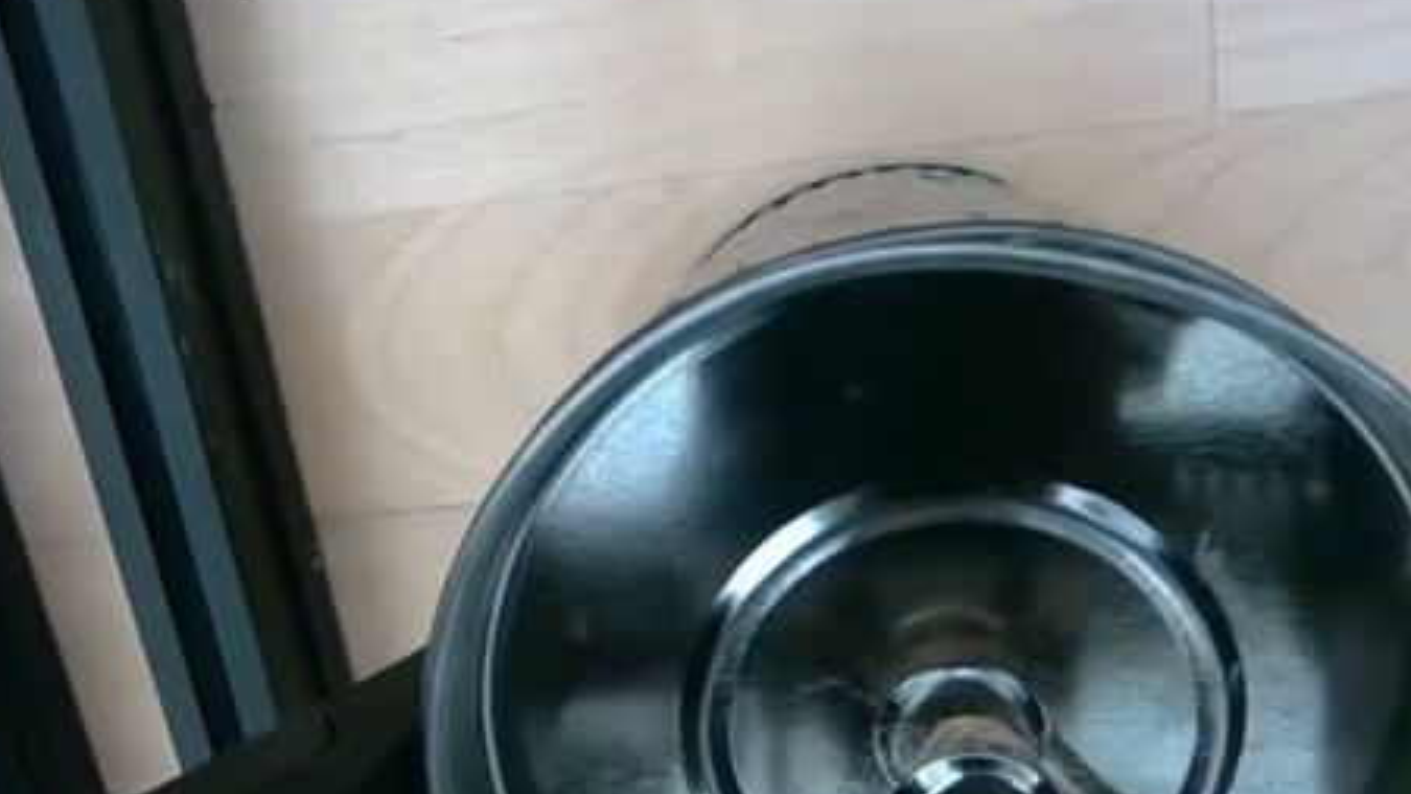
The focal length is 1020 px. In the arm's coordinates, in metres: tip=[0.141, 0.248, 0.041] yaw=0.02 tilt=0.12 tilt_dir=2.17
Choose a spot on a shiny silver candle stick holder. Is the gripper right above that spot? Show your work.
Shiny silver candle stick holder: at (986, 607)
Spot straight below the gripper: (913, 604)
Gap right in the image ~ 0.004 m
Gap up in the image ~ 0.016 m
Image right, in the arm's axes = (cos(yaw), sin(yaw)) = (cos(0.02), sin(0.02)) = (1.000, 0.020)
Image up, in the arm's axes = (-sin(yaw), cos(yaw)) = (-0.020, 1.000)
Move = gap right * image right + gap up * image up = 0.004 * (1.000, 0.020) + 0.016 * (-0.020, 1.000) = (0.004, 0.016) m
New position = tip + move = (0.141, 0.248) + (0.004, 0.016) = (0.145, 0.264) m
Distance to move = sqrt(0.004**2 + 0.016**2) = 0.016 m
Lined up (within 0.02 m)? 0.016 < 0.02, so yes
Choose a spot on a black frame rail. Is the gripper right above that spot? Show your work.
Black frame rail: at (64, 324)
Spot straight below the gripper: (913, 604)
Gap right in the image ~ -0.117 m
Gap up in the image ~ 0.025 m
Image right, in the arm's axes = (cos(yaw), sin(yaw)) = (cos(0.02), sin(0.02)) = (1.000, 0.020)
Image up, in the arm's axes = (-sin(yaw), cos(yaw)) = (-0.020, 1.000)
Move = gap right * image right + gap up * image up = -0.117 * (1.000, 0.020) + 0.025 * (-0.020, 1.000) = (-0.118, 0.023) m
New position = tip + move = (0.141, 0.248) + (-0.118, 0.023) = (0.023, 0.271) m
Distance to move = sqrt((-0.118)**2 + 0.023**2) = 0.120 m
Lined up (within 0.02 m)? 0.120 >= 0.02, so no
